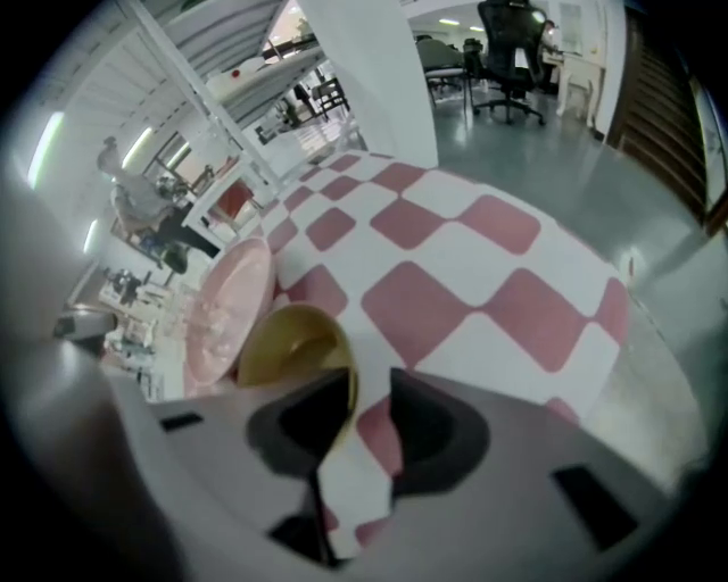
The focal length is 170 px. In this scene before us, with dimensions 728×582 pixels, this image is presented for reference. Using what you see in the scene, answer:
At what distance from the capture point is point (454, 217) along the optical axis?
17.6 cm

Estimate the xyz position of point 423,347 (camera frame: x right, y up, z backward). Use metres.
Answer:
(0.045, -0.051, -0.132)

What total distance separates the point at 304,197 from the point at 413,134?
0.59 m

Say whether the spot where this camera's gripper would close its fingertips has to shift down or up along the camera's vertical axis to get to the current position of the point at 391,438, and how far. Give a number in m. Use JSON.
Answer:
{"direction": "down", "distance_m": 0.066}

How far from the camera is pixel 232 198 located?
1544 millimetres

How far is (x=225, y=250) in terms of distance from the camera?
1.232 feet

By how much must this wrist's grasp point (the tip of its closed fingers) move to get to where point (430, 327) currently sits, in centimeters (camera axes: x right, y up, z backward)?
(5.9, 1.8, -3.0)

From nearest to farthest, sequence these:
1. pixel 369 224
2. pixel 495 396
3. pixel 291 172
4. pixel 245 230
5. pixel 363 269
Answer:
pixel 495 396 → pixel 363 269 → pixel 369 224 → pixel 245 230 → pixel 291 172

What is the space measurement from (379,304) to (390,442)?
12.1 cm

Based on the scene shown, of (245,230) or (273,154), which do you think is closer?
(245,230)

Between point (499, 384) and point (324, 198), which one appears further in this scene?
point (324, 198)

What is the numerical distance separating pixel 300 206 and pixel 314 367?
12.13 inches

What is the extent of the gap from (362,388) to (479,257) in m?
0.16

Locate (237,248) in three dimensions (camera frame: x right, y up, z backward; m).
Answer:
(-0.257, 0.073, -0.279)

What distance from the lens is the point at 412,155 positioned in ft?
2.04

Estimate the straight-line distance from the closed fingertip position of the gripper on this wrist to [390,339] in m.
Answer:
0.05

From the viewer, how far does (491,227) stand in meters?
0.15

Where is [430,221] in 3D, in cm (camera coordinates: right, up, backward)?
(7.2, 7.6, -18.6)

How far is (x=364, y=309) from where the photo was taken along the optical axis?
0.544ft

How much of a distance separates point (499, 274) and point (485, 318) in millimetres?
45

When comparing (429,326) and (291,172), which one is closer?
(429,326)

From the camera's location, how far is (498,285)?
129 millimetres

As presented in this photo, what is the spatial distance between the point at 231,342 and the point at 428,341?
0.938ft

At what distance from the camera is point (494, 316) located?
120 mm

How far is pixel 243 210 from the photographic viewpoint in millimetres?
2377

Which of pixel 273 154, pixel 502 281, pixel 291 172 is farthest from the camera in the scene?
pixel 273 154

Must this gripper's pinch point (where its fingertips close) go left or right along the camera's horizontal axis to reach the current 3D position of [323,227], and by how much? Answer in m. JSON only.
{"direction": "left", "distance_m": 0.064}
